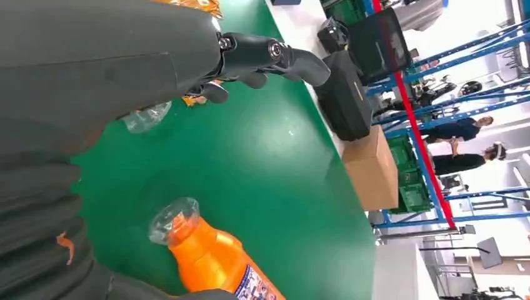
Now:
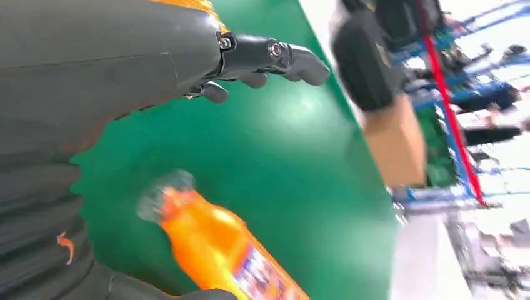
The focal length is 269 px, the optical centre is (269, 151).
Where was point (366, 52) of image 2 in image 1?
[344, 88]
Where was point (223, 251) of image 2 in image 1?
[224, 271]
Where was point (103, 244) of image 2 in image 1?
[115, 266]
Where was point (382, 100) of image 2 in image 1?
[357, 130]
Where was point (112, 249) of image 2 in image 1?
[122, 271]
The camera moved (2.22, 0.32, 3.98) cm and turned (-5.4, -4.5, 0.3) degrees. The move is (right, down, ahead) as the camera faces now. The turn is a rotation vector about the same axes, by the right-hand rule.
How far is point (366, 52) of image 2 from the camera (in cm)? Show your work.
In image 1: (344, 88)
Lens distortion: small
Without the rotation = (344, 88) rotated by (5.4, 4.5, -0.3) degrees = (369, 58)
Parallax in y = 58 − 52 = 6 px, too small to triangulate
Estimated depth ≈ 71.3 cm
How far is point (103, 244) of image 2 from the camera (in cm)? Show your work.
In image 1: (115, 266)
Lens distortion: small
Without the rotation = (115, 266) rotated by (5.4, 4.5, -0.3) degrees = (147, 234)
Parallax in x = 147 − 103 = 44 px
Pixels from centre = 147 − 269 = -122 px
Depth = (focal length × move right − pixels from centre × move ahead) ÷ parallax = (269 × 2.22 − (-122) × 3.98) ÷ 44 = (597.18 − (-485.56)) ÷ 44 = 1082.74 ÷ 44 = 24.6 cm
